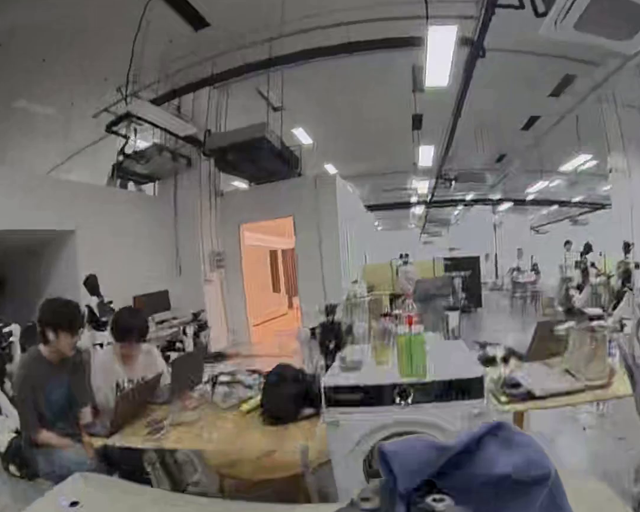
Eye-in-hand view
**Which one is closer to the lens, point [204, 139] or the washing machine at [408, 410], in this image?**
the washing machine at [408, 410]

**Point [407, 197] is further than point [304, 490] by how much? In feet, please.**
approximately 23.2 feet

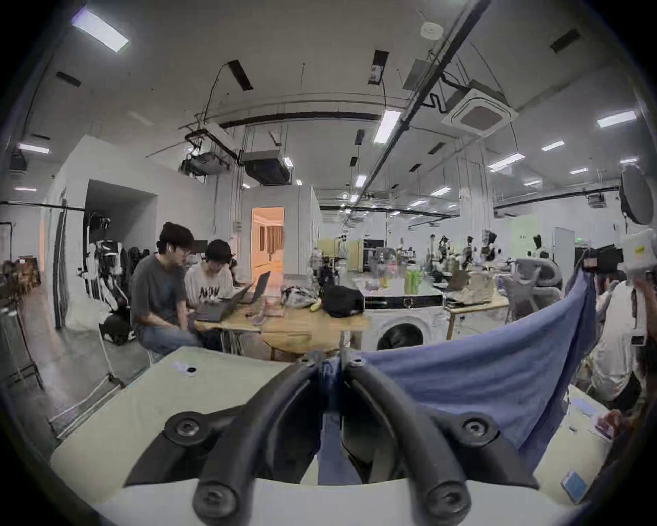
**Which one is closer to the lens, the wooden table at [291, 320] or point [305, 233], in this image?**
the wooden table at [291, 320]

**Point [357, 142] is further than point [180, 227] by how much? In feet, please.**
approximately 17.5 feet

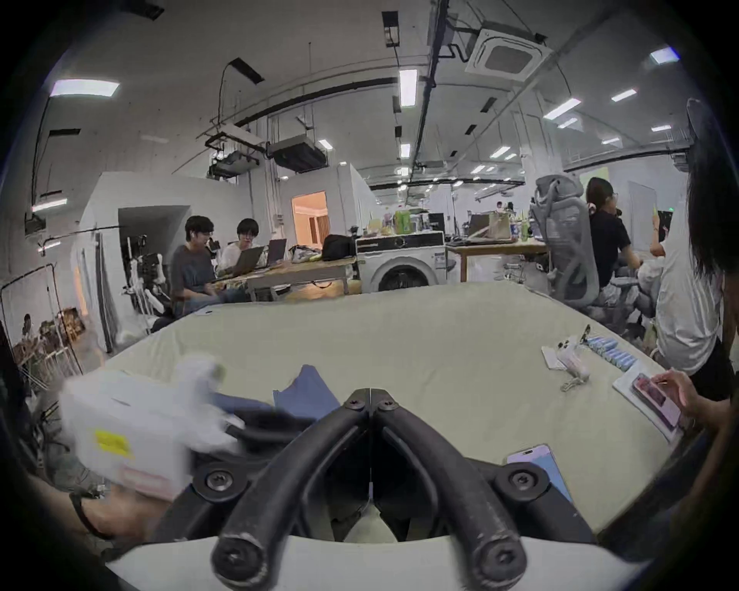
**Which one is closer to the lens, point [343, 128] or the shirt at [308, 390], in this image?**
the shirt at [308, 390]

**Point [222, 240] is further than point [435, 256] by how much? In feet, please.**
approximately 10.7 feet

